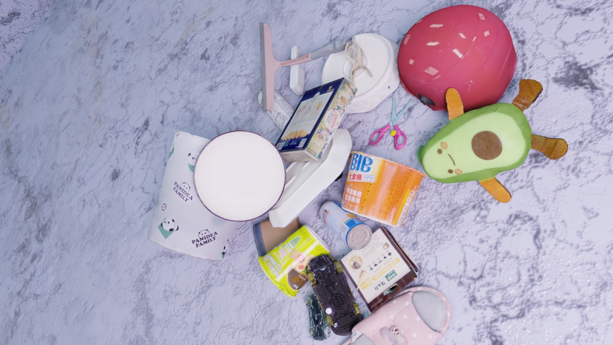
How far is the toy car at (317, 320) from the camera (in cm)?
87.4
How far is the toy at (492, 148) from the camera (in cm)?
78.4
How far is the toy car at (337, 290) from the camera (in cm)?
84.8
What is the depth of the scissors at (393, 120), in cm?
94.8
